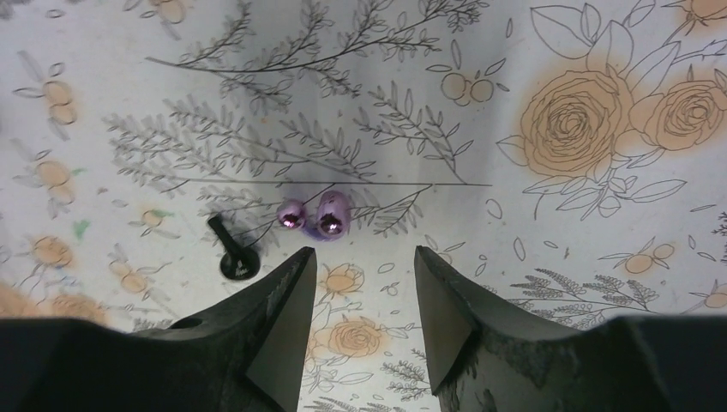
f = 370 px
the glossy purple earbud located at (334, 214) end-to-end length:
2.0 centimetres
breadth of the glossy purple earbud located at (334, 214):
1.3 centimetres
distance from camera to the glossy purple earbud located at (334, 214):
14.5 centimetres
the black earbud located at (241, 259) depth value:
16.0 centimetres
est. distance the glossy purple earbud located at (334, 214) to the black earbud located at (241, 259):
4.8 centimetres
